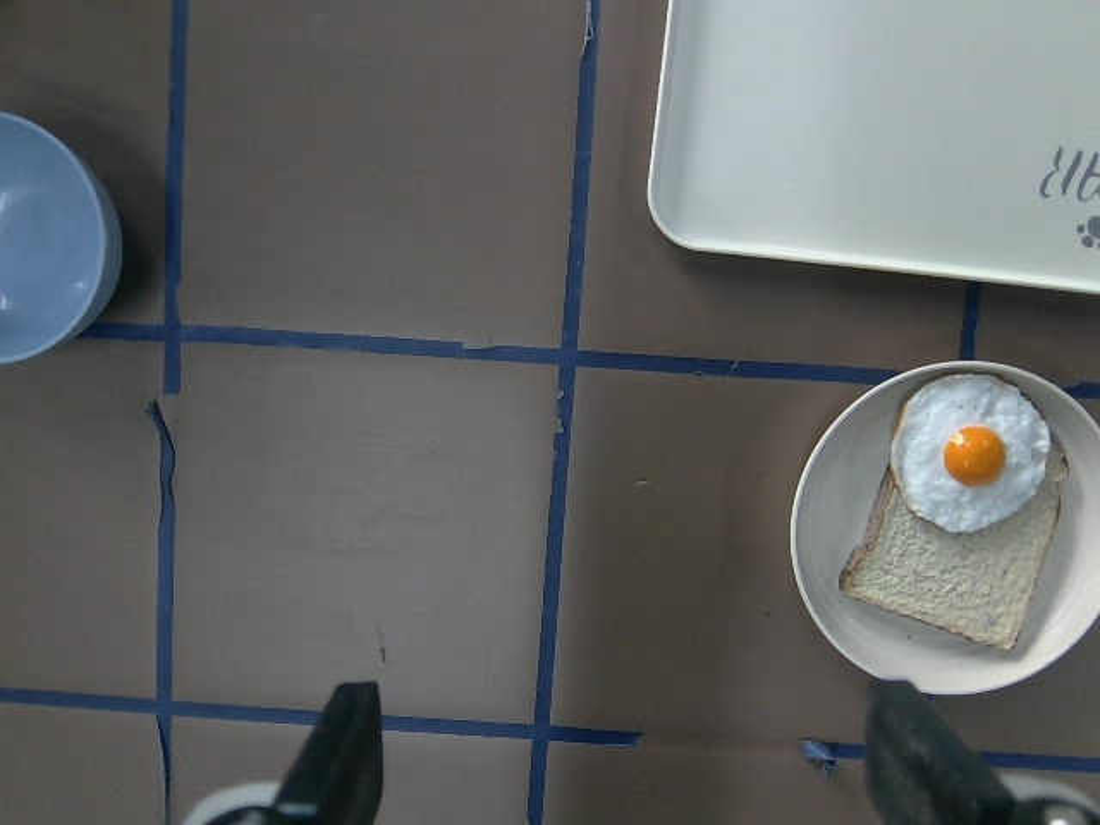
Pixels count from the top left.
Q: Relative to the camera, what is the 3D location of the fried egg? Give three values in centimeters along the axes x right, y down, z forward.
A: [23.5, 1.6, 45.1]
Q: how far is the bread from the camera along each axis (x right, y down, z forward)? give three numbers in centimeters.
A: [23.9, 10.3, 47.2]
